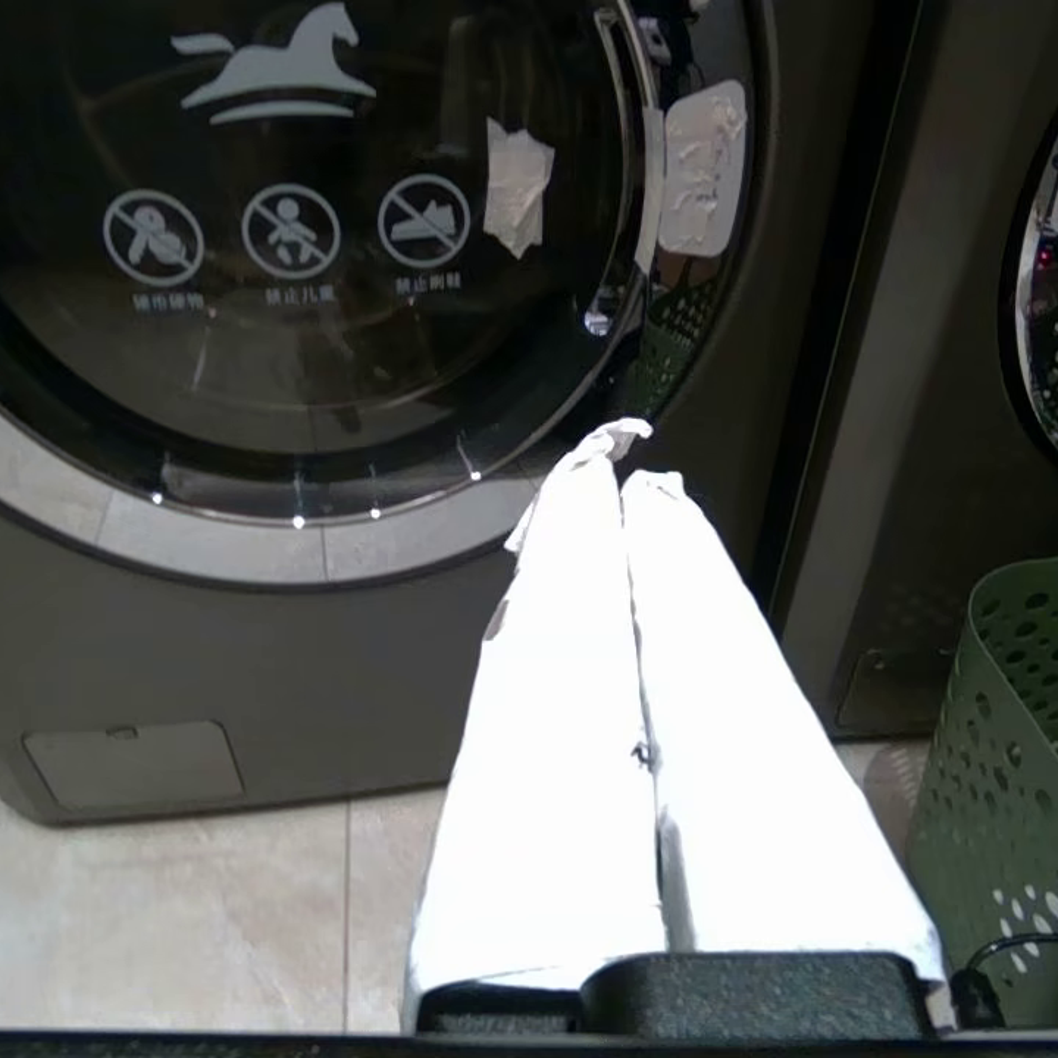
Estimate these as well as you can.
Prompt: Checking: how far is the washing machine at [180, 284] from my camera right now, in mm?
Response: roughly 559 millimetres

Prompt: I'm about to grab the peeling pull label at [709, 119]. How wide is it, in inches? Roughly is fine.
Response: roughly 2 inches

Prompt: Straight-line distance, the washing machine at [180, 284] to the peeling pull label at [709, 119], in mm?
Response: roughly 318 millimetres

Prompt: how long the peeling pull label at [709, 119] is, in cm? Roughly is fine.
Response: roughly 10 centimetres

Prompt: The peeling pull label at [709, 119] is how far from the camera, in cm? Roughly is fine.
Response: roughly 54 centimetres

